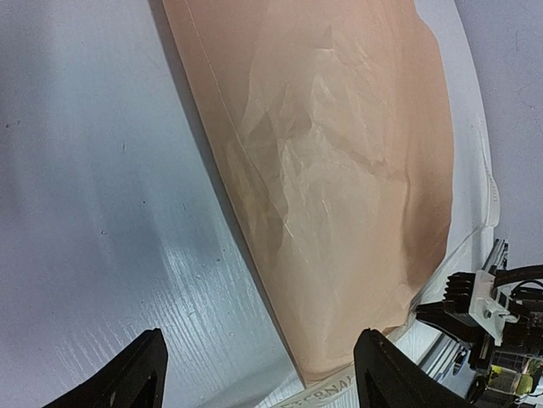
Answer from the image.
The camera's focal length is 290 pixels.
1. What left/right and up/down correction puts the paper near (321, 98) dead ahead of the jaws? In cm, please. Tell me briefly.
Just 2.4 centimeters right and 7.6 centimeters up.
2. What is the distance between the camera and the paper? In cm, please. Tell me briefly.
Roughly 11.6 centimeters from the viewpoint.
